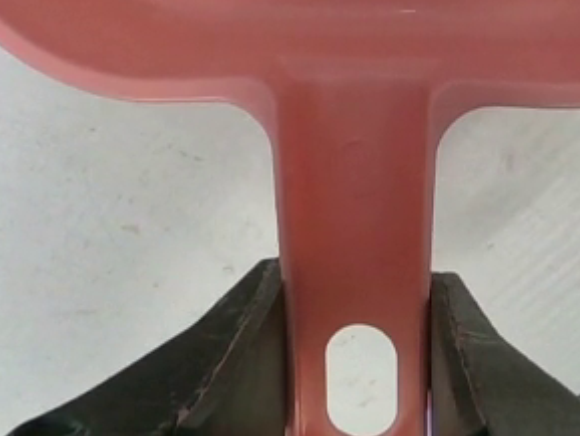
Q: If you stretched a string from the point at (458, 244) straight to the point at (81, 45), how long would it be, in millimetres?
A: approx. 105 millimetres
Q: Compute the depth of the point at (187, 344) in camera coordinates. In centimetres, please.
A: approx. 10.4 centimetres
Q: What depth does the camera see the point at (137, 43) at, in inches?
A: approx. 5.6 inches
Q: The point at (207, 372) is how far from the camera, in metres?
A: approx. 0.094 metres
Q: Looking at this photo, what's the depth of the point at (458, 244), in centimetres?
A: approx. 19.8 centimetres
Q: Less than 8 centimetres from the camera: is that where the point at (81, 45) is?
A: no
